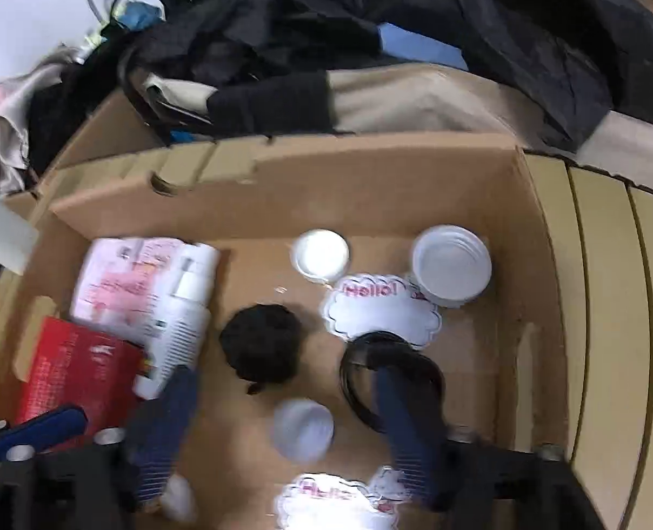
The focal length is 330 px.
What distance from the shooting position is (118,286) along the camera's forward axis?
0.642ft

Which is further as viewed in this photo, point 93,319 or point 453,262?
point 93,319

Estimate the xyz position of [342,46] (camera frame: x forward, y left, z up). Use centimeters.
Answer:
(30.6, -2.5, 23.9)

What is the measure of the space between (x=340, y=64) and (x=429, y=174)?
0.25 metres

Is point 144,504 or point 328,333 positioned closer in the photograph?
point 144,504

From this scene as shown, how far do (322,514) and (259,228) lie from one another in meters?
0.16

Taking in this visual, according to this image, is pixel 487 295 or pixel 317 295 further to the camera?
pixel 317 295

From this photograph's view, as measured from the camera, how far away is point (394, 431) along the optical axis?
88 millimetres

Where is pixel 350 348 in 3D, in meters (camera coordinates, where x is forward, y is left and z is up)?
(0.151, -0.011, -0.038)

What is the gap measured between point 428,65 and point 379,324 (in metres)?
0.21

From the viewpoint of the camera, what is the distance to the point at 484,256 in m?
0.15

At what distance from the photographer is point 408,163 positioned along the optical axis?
13.4cm

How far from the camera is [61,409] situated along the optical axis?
0.362 feet

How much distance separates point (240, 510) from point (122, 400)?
9.0cm

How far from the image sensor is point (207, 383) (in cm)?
16.9

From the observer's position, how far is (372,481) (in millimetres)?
129

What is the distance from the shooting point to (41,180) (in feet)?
1.25

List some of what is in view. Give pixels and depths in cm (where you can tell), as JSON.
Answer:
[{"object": "slatted wooden table", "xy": [627, 306]}, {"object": "blurred round white lid", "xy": [302, 427], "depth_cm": 14.3}, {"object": "coiled black cable", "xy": [353, 359]}]
